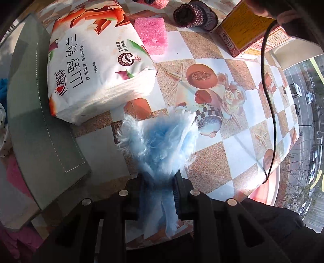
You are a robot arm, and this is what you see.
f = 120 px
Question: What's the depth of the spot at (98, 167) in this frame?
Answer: Approx. 13.4 cm.

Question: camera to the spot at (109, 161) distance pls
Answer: Approx. 13.6 cm.

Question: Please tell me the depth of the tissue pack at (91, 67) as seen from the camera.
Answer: Approx. 7.0 cm.

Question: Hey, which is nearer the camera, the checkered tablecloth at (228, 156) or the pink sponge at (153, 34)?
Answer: The pink sponge.

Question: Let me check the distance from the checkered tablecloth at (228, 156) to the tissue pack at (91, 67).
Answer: Approx. 19.0 cm.

